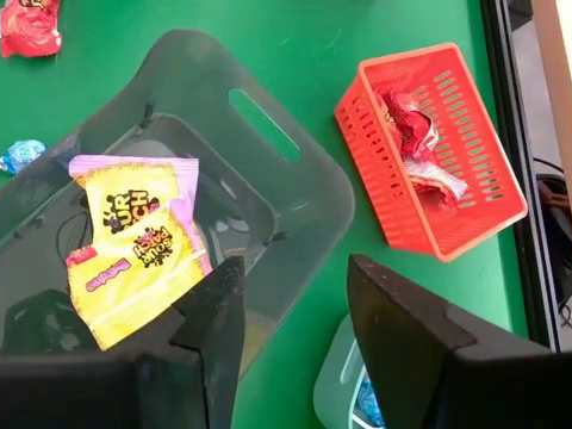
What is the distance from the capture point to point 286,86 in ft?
1.03

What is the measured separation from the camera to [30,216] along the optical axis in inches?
8.38

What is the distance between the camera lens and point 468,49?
43.1cm

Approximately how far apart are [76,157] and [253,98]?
10.3cm

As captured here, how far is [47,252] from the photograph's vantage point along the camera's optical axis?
21.3 centimetres

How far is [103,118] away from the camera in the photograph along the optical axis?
0.20 meters

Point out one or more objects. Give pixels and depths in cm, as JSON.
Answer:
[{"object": "grey bin", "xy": [269, 179], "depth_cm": 26.0}]

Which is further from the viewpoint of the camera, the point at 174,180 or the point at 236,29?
the point at 236,29

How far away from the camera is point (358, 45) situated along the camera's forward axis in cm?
35.8

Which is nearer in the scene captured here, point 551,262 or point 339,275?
point 339,275

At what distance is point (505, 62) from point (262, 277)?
1.212ft

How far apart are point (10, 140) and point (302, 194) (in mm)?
179

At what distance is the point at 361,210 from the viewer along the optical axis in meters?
0.32

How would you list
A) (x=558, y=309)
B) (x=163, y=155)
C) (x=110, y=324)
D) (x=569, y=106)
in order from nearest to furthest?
(x=110, y=324)
(x=163, y=155)
(x=558, y=309)
(x=569, y=106)

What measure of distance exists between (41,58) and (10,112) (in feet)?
0.14

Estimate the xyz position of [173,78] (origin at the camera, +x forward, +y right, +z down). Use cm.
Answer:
(22.1, -6.6, -7.9)

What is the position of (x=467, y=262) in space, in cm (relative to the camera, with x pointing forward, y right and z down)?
(36.6, 16.5, 4.4)

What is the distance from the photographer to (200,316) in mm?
69
